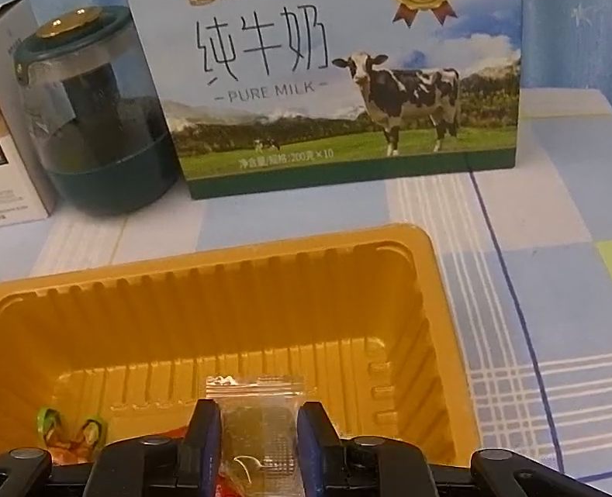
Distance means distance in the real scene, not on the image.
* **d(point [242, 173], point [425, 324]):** 240 millimetres
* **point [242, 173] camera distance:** 467 millimetres
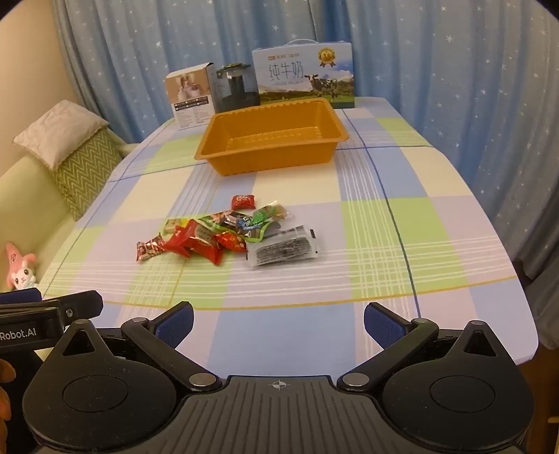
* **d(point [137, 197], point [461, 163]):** 1103 millimetres
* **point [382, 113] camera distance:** 632 millimetres
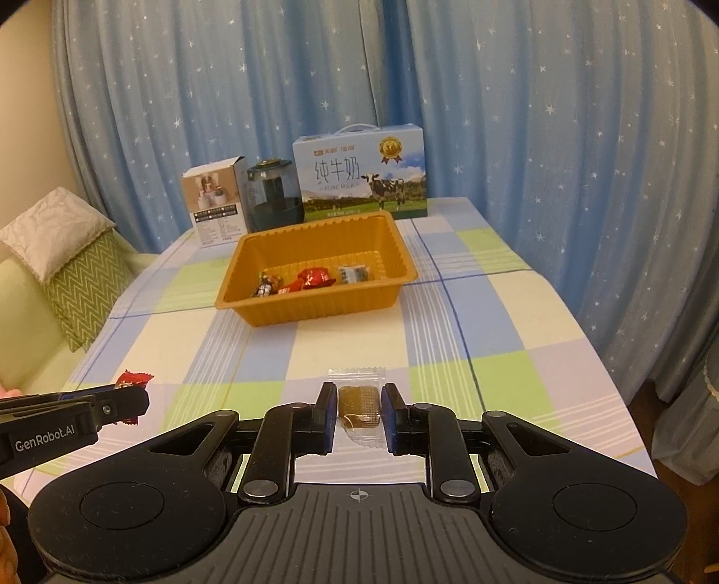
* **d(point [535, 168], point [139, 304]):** 1009 millimetres
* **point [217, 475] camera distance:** 66 millimetres
